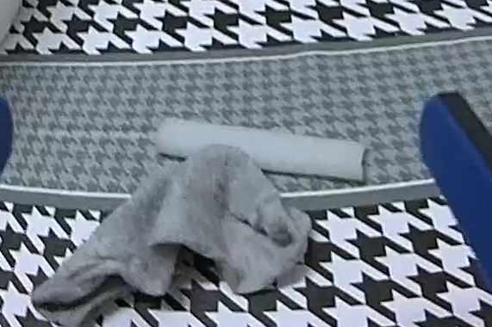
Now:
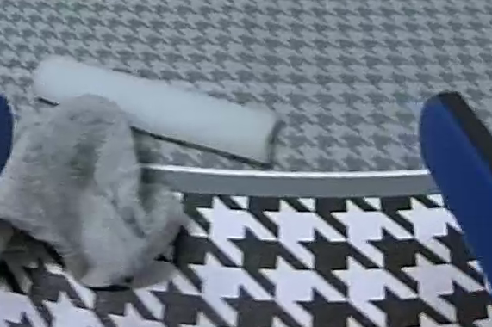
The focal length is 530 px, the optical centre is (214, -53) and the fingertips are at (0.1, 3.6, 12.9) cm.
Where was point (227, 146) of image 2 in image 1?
[330, 172]
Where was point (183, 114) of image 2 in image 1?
[289, 152]
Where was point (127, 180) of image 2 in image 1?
[269, 203]
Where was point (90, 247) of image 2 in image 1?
[240, 262]
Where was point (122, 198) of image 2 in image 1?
[269, 217]
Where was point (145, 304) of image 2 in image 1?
[291, 299]
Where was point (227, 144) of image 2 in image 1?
[330, 170]
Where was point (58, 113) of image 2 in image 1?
[194, 161]
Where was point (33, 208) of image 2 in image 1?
[200, 234]
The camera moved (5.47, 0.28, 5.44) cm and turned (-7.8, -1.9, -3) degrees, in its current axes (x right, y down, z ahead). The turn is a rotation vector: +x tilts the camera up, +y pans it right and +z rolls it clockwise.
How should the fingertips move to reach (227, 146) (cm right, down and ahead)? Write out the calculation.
In image 1: (330, 172)
Lens distortion: too large to triangulate
Depth by eye ~ 19.2 cm
Right of the camera ~ 0.5 cm
Down from the camera ~ 7.6 cm
Offset = (right, down, depth) - fingertips = (0.5, 7.6, 19.2) - (0.1, 3.6, 12.9) = (0.4, 4.0, 6.3) cm
Would the fingertips close on that exact spot? no
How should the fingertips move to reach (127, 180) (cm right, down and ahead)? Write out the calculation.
In image 1: (269, 203)
Lens distortion: too large to triangulate
Depth by eye ~ 16.2 cm
Right of the camera ~ -2.9 cm
Down from the camera ~ 7.7 cm
Offset = (right, down, depth) - fingertips = (-2.9, 7.7, 16.2) - (0.1, 3.6, 12.9) = (-3.0, 4.1, 3.3) cm
Would the fingertips close on that exact spot? no
